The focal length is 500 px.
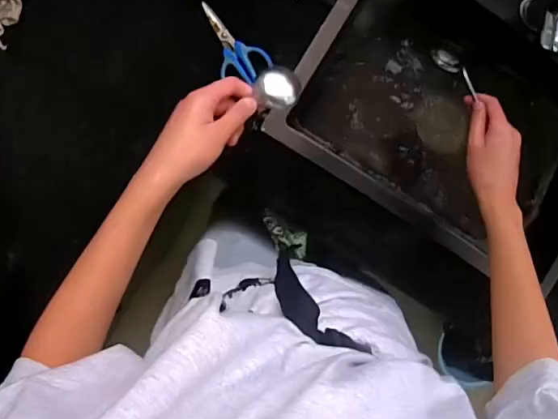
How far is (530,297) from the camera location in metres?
0.465

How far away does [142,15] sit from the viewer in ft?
2.264

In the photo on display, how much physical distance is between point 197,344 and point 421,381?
0.201m

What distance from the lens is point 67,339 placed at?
40.3cm

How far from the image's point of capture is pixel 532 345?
43.6 centimetres

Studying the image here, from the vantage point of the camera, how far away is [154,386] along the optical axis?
27.2 cm

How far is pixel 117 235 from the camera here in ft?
1.389

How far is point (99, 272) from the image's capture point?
0.416m

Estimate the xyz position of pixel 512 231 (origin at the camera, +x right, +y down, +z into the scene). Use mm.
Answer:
(261, 23, 514)

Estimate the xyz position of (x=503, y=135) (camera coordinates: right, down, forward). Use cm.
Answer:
(27.1, -8.9, 55.4)

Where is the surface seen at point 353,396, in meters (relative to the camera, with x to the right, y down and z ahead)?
(0.053, 0.128, 0.326)

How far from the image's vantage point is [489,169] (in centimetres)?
54.7

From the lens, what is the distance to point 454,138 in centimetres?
80.3
